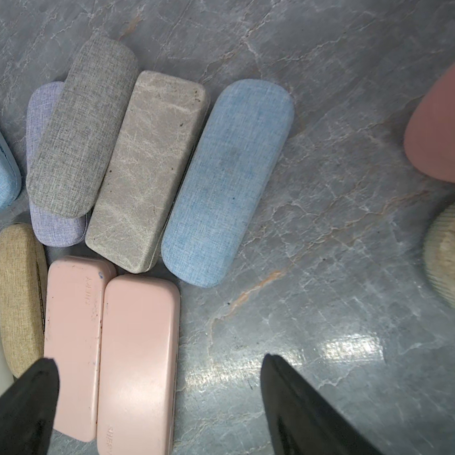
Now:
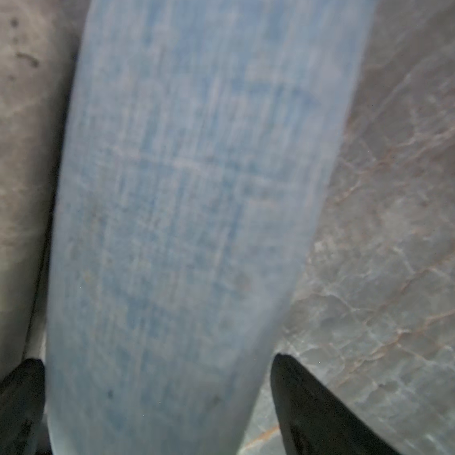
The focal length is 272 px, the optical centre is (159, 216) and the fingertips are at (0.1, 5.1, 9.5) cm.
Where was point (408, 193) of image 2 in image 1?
[330, 160]
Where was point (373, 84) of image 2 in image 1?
[312, 116]
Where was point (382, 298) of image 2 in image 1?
[321, 209]
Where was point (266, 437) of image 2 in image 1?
[263, 284]
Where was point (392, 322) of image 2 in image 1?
[328, 222]
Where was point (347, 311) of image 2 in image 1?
[304, 214]
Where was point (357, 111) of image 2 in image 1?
[305, 126]
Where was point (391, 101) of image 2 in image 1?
[319, 123]
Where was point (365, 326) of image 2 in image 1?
[314, 223]
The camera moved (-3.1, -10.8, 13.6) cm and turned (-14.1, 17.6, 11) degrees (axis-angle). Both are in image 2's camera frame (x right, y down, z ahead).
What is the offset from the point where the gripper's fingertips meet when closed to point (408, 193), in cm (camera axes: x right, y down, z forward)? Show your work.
Match in image 1: (330, 160)
Lens distortion: small
With the camera's turn undone = (330, 160) rotated by (14.1, -17.6, -11) degrees = (221, 73)
Shift in x = 221 − 408 = -187 px
Pixels from centre = 221 − 159 = 62 px
Depth = (focal length × move right − pixels from centre × move ahead) / shift = (272 × (-3.1) − 62 × 13.6) / (-187) = (-843.2 − 843.2) / (-187) = -1686.4 / (-187) = 9.0 cm
Right of the camera = (x − centre x) × depth / focal length = (408 − 159) × 9.0 / 272 = 8.2 cm
Down from the camera = (y − centre y) × depth / focal length = (193 − 216) × 9.0 / 272 = -0.8 cm
From the fingertips = (right, down, depth) − fingertips = (8.2, -0.8, 9.0) − (0.1, 5.1, 9.5) = (8.1, -5.9, -0.5) cm
If I closed now, would that point be between the fingertips? no
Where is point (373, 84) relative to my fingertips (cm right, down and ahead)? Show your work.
Match in image 1: (312, 116)
Lens distortion: small
With the camera's turn undone = (312, 116) rotated by (14.1, -17.6, -11) degrees = (201, 26)
Shift in x = 201 − 373 = -172 px
Pixels from centre = 201 − 159 = 42 px
Depth = (focal length × move right − pixels from centre × move ahead) / shift = (272 × (-3.1) − 42 × 13.6) / (-172) = (-843.2 − 571.2) / (-172) = -1414.4 / (-172) = 8.2 cm
Right of the camera ≈ 6.5 cm
Down from the camera ≈ -3.7 cm
From the fingertips = (right, down, depth) − fingertips = (6.5, -3.7, 8.2) − (0.1, 5.1, 9.5) = (6.4, -8.8, -1.3) cm
If I closed now, would that point be between the fingertips? no
